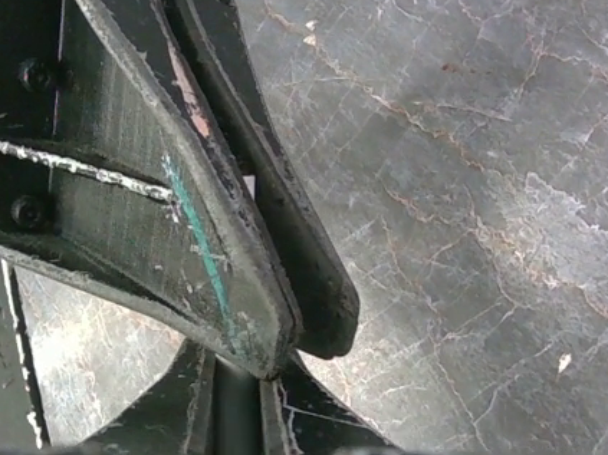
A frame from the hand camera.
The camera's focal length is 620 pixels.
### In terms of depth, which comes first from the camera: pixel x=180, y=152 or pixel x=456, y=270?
Pixel x=180, y=152 sits closer.

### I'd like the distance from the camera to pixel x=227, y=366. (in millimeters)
Pixel x=227, y=366 sits about 109 mm away.

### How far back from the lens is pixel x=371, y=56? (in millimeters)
It's 251 mm away.

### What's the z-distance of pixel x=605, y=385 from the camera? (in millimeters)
I'd say 181 mm.

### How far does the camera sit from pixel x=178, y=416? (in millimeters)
Its depth is about 87 mm.

